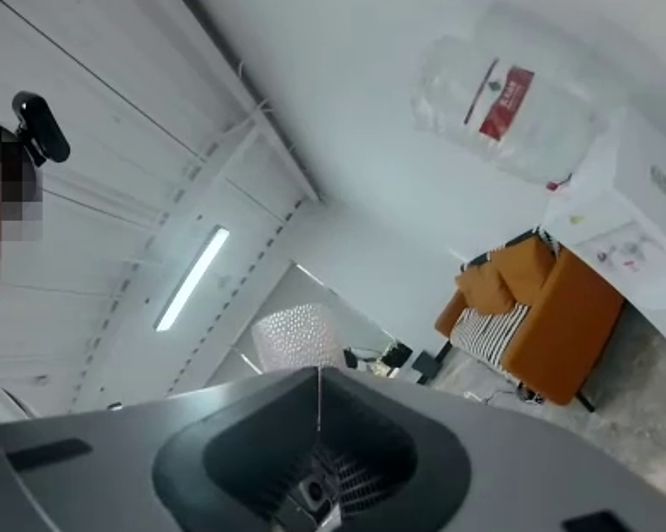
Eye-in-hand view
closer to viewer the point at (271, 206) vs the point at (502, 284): point at (502, 284)
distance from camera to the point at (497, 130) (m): 0.50
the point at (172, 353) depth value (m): 3.07
